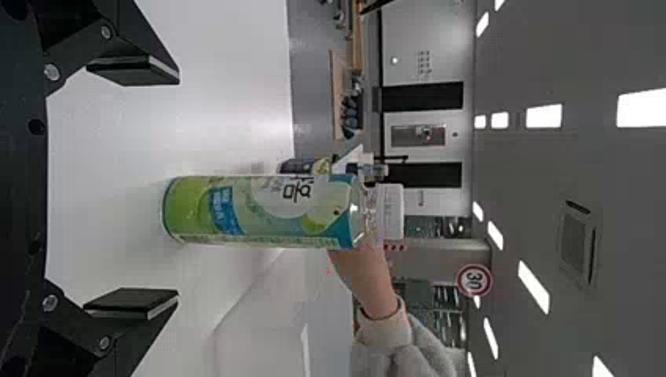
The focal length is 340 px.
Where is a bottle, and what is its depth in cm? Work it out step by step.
Position in the image: (259, 211)
Edges: (282, 176), (282, 247)
Size in the image = 247 - 176 = 71 px
Actual size ≈ 5.5 cm
Distance from the camera = focal length · actual size / size in the image = 340 · 5.5 / 71 = 26.3 cm
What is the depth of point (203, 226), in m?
0.269
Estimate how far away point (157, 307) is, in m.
0.153
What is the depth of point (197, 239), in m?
0.284
